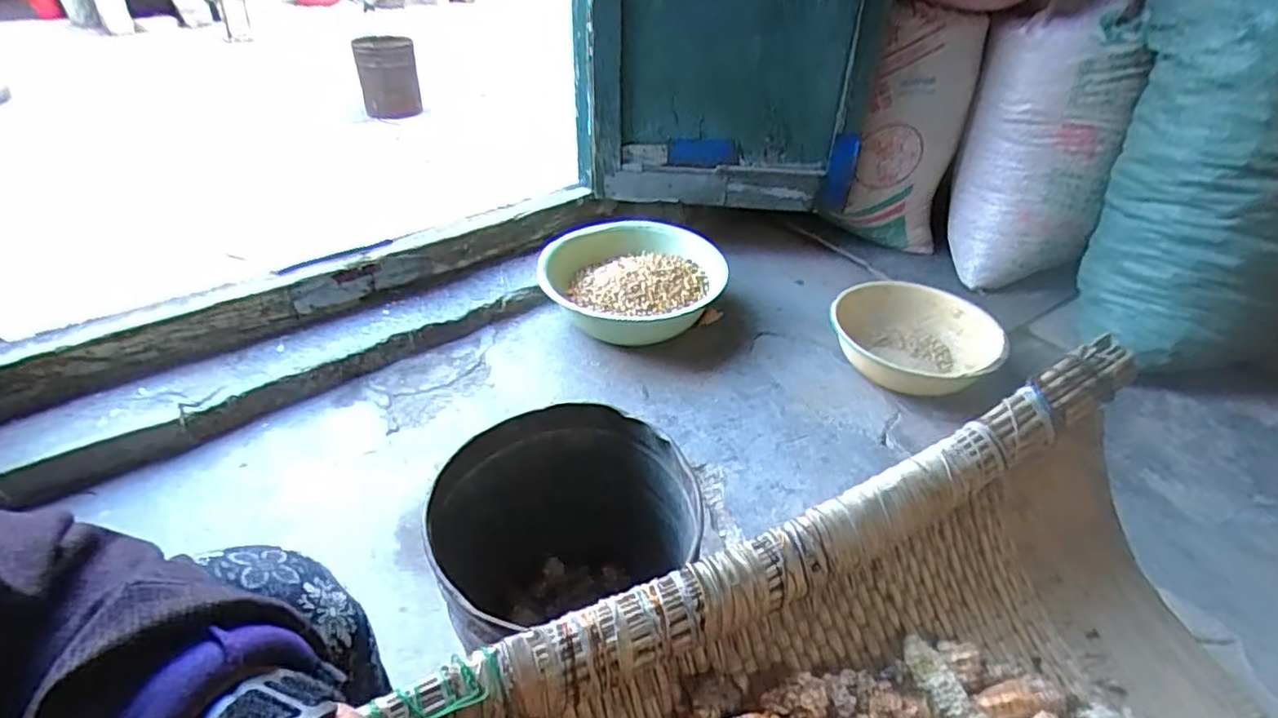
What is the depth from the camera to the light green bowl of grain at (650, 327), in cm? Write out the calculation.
Edge pixels: (536, 278), (729, 278)
Real size across the view ≈ 37.0 cm
Apparent size = 729 - 536 = 193 px
Focal length ≈ 630 px
Depth = focal length × real size / apparent size = 630 × 37.0 / 193 = 120.8 cm
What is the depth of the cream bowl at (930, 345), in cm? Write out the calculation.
Edge pixels: (829, 319), (1009, 352)
Real size across the view ≈ 33.2 cm
Apparent size = √((1009 - 829)² + (352 - 319)²) = 183 px
Depth = focal length × real size / apparent size = 630 × 33.2 / 183 = 114.3 cm
